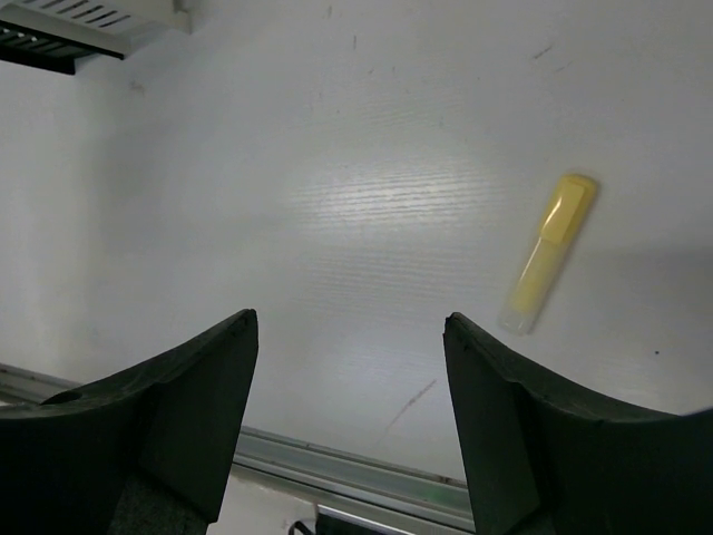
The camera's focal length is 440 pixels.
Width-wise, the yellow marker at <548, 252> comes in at 0.9 inches.
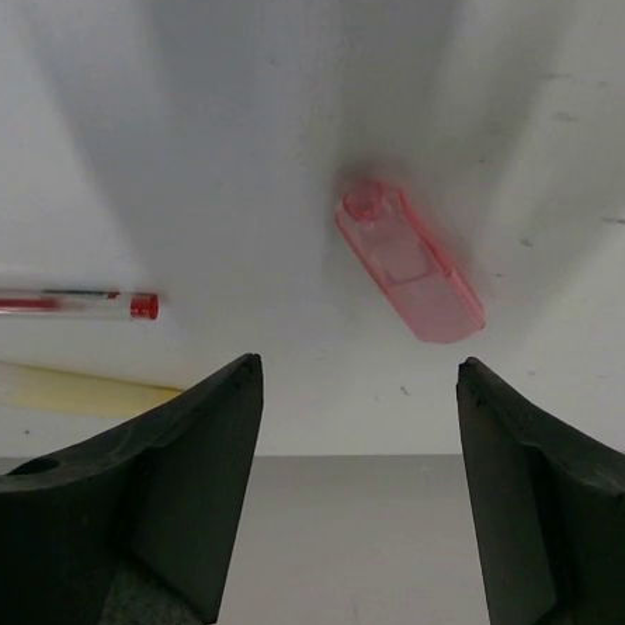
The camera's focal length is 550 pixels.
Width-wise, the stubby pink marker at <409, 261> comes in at 1.0 inches.
